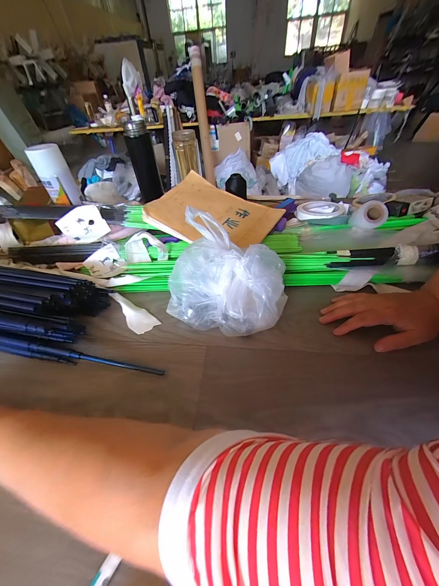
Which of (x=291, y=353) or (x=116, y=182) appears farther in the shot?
(x=116, y=182)

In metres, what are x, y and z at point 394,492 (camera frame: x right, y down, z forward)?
(0.078, 0.089, 0.101)

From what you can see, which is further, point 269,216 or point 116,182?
point 116,182

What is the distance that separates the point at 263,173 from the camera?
6.801ft

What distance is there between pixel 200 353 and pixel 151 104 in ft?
9.13

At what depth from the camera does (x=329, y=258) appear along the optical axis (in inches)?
15.19

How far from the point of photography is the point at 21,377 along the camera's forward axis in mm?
330

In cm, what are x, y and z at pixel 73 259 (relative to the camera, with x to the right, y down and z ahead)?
(-31.8, -7.2, 49.4)

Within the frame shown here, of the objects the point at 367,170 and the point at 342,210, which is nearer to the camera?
the point at 342,210

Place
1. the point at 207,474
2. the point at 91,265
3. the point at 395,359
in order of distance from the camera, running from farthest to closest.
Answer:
the point at 91,265 > the point at 395,359 > the point at 207,474

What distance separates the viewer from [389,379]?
0.939 feet

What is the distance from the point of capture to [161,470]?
14.8cm

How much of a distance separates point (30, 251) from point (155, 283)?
1.017 ft

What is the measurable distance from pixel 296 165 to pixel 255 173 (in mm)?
363

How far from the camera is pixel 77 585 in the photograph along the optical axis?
18.4 cm

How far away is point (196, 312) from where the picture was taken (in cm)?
34.2

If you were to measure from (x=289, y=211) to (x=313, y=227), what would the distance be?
3.80 inches

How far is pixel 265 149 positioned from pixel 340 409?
7.937ft

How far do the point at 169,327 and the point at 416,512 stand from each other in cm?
32.0

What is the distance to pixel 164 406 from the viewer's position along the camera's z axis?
0.28 m

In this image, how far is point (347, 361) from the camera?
0.30 meters

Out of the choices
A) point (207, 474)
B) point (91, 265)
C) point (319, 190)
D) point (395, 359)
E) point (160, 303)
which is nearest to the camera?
point (207, 474)

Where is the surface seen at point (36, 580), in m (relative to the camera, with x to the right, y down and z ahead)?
(-0.153, 0.240, 0.189)
